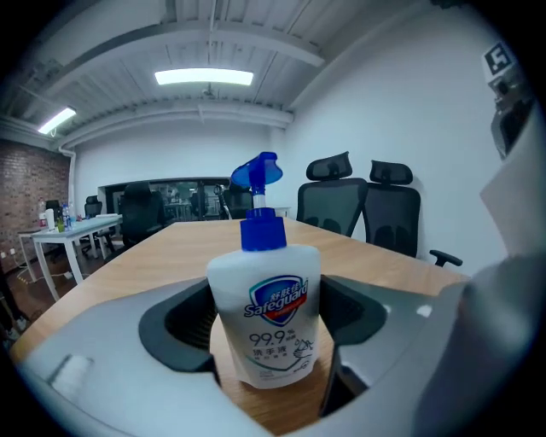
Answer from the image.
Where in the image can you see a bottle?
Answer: (265, 317)
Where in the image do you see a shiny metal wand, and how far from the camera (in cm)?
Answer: This image doesn't seem to have a shiny metal wand in it.
